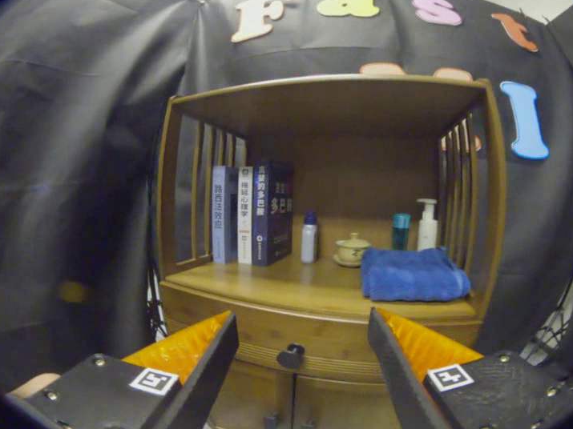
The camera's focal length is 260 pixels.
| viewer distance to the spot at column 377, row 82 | 32.2 cm |
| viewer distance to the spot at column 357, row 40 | 63.0 cm |
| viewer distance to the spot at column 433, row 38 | 54.5 cm |
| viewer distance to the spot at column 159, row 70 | 73.4 cm |
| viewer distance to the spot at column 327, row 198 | 68.4 cm |
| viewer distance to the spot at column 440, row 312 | 30.8 cm |
